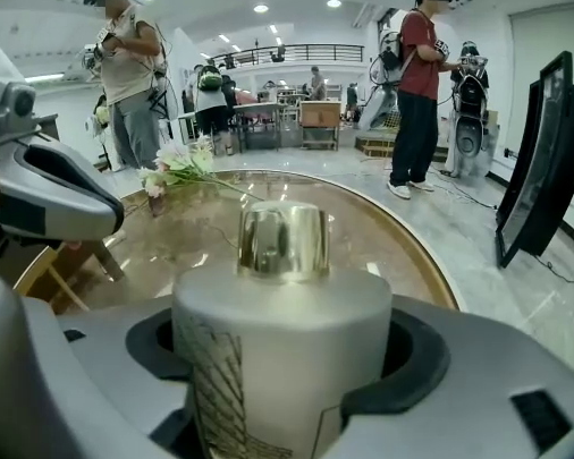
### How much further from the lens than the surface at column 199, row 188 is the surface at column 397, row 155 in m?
0.8 m

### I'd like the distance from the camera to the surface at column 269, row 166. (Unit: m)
1.9 m

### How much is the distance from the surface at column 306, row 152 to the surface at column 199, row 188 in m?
2.4 m

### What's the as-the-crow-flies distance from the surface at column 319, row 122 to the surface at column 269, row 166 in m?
1.1 m

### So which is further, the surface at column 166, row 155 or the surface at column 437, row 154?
the surface at column 437, row 154

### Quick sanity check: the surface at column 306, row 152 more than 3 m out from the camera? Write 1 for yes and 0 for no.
0

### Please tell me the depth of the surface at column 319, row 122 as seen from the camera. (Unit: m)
2.2 m

